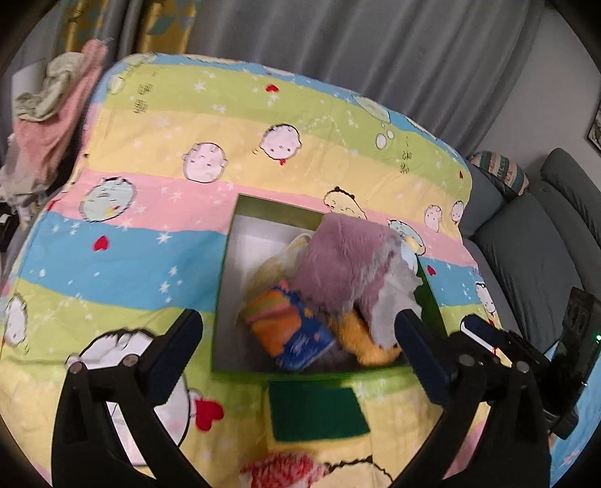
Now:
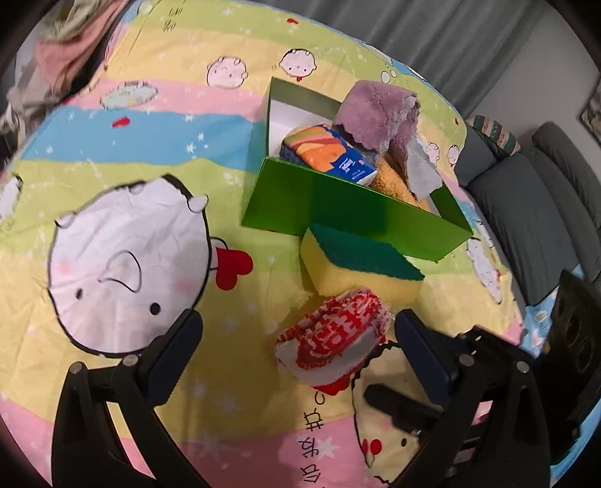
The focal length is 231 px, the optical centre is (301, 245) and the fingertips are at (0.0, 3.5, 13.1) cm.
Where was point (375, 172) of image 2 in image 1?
[330, 343]
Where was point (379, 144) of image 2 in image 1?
[341, 306]
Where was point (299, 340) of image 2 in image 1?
[253, 477]
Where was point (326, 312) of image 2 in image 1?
[272, 464]
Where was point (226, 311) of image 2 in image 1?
[204, 447]
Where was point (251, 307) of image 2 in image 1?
[223, 444]
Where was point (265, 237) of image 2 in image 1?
[233, 388]
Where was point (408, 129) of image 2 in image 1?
[378, 284]
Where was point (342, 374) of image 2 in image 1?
out of view
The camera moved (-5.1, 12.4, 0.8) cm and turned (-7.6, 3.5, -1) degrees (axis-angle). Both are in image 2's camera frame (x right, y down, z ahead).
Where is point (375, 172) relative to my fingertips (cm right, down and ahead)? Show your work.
In image 1: (330, 343)
Lens distortion: too large to triangulate
Estimated depth ≈ 18.7 cm
Right of the camera ≈ 6.4 cm
Down from the camera ≈ -6.4 cm
Offset = (right, down, depth) - fingertips = (6.4, -6.4, 18.7) - (0.0, 3.5, 13.1) = (6.4, -9.9, 5.6) cm
Between the fingers? no
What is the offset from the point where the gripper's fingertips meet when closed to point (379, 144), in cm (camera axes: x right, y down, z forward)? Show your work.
In image 1: (341, 306)
Lens distortion: too large to triangulate
Estimated depth ≈ 19.7 cm
Right of the camera ≈ 7.4 cm
Down from the camera ≈ -9.7 cm
Offset = (right, down, depth) - fingertips = (7.4, -9.7, 19.7) - (0.0, 3.5, 13.1) = (7.4, -13.2, 6.6) cm
Between the fingers? no
